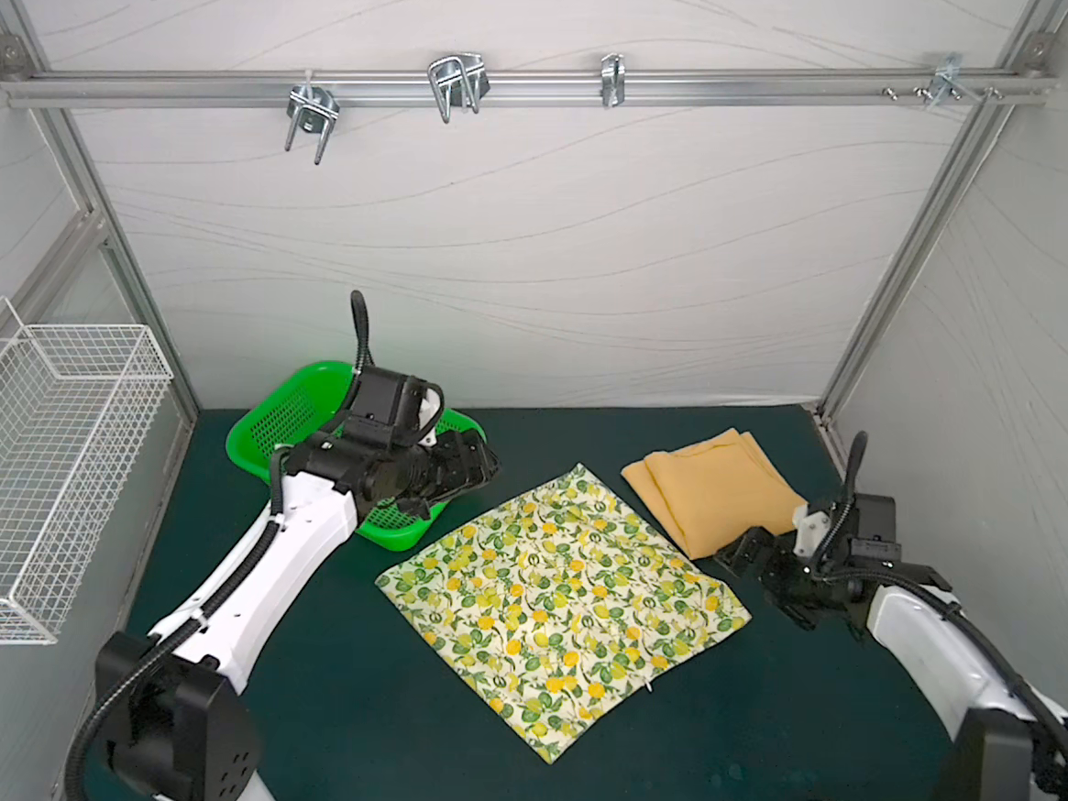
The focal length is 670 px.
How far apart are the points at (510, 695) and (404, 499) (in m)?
0.348
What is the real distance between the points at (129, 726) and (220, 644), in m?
0.079
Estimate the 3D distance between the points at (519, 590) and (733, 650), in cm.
31.1
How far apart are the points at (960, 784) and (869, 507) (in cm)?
31.5
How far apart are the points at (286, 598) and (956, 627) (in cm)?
54.1
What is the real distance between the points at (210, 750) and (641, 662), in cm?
63.3
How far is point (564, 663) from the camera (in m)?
0.915
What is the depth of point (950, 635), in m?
0.543
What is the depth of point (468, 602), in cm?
98.2
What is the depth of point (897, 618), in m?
0.599
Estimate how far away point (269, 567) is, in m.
0.505
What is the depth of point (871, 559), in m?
0.652
